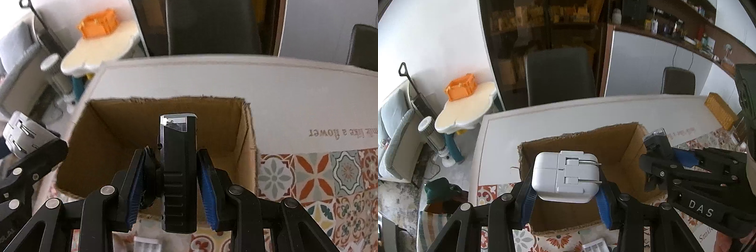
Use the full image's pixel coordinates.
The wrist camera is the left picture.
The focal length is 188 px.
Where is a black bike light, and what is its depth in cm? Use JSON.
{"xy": [178, 171], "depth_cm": 9.3}
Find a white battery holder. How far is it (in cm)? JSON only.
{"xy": [146, 251], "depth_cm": 24.0}
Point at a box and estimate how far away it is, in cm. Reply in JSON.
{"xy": [221, 124], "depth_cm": 25.6}
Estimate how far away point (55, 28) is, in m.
1.539
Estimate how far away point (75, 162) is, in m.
0.241
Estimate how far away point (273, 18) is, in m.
0.904
